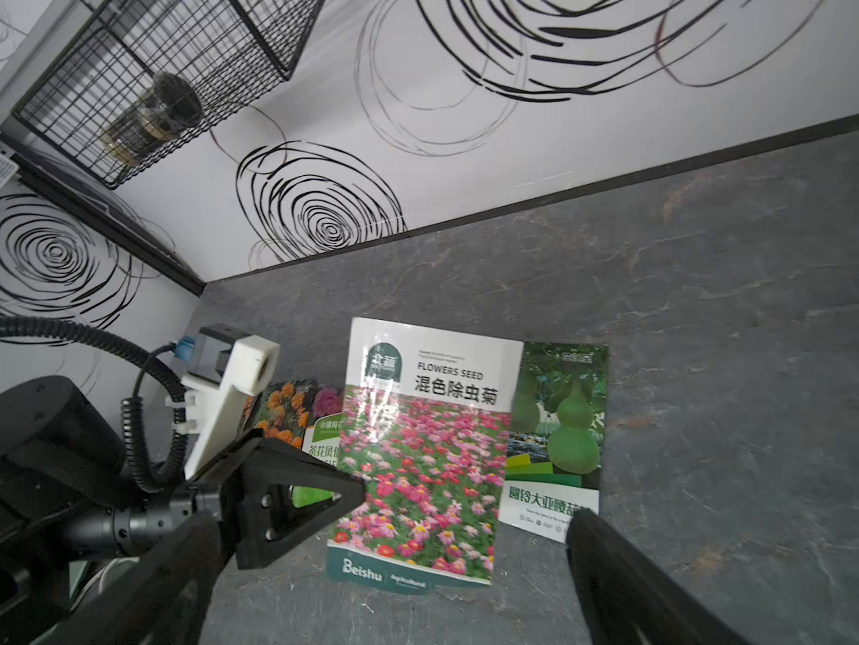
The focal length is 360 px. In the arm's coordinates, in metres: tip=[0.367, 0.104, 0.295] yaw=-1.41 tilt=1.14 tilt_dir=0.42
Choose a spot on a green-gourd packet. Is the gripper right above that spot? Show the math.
Green-gourd packet: at (561, 425)
Going straight down, the gripper lands at: (563, 571)
Gap right in the picture ~ 0.025 m
Gap up in the picture ~ 0.110 m
Picture right, in the arm's axes = (cos(yaw), sin(yaw)) = (cos(-1.41), sin(-1.41)) = (0.160, -0.987)
Picture up, in the arm's axes = (-sin(yaw), cos(yaw)) = (0.987, 0.160)
Move = gap right * picture right + gap up * picture up = 0.025 * (0.160, -0.987) + 0.110 * (0.987, 0.160) = (0.113, -0.007) m
New position = tip + move = (0.367, 0.104) + (0.113, -0.007) = (0.480, 0.097) m
Length of the move = sqrt(0.113**2 + (-0.007)**2) = 0.113 m
Lined up (within 0.02 m)? 0.113 >= 0.02, so no
